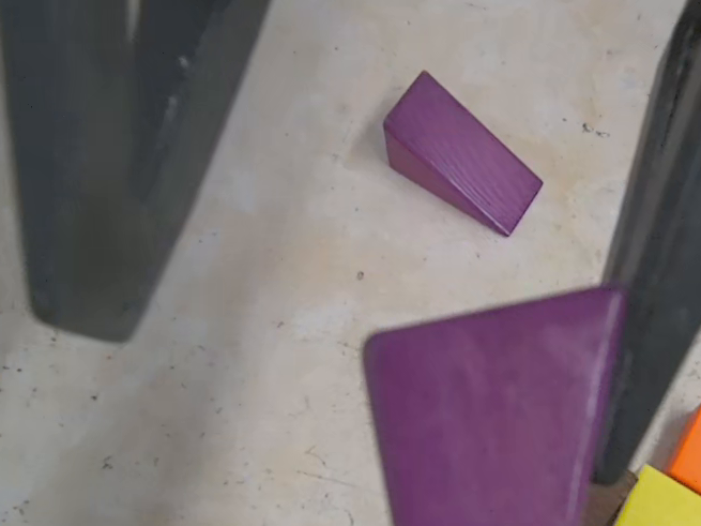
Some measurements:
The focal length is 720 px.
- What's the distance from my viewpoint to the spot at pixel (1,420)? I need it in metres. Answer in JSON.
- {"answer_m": 0.27}
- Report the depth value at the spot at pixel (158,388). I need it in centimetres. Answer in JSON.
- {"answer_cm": 27}
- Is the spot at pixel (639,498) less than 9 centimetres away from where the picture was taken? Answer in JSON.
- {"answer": false}
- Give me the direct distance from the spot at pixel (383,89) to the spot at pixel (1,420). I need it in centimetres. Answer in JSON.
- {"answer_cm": 19}
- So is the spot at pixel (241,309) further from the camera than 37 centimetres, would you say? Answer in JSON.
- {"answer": false}
